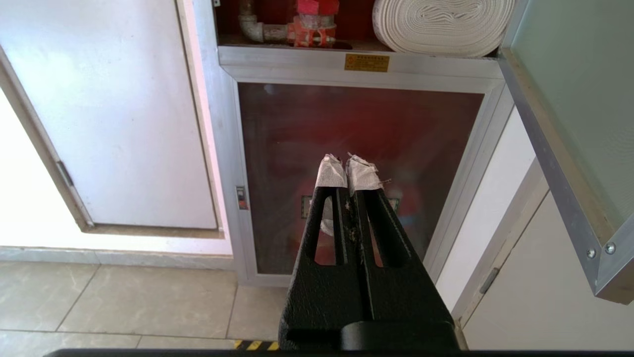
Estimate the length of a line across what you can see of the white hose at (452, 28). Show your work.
Actual span ≈ 26.1 cm
Edge pixels: (374, 28), (505, 28)
Span in the image = 505 − 374 = 131 px
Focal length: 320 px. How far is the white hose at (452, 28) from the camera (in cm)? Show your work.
Depth = focal length × actual span ÷ span in the image = 320 × 26.1 ÷ 131 = 63.8 cm
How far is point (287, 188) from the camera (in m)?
0.880
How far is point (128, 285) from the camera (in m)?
1.307
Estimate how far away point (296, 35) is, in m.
0.696
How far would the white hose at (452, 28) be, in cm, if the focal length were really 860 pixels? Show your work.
Depth = focal length × actual span ÷ span in the image = 860 × 26.1 ÷ 131 = 171.3 cm
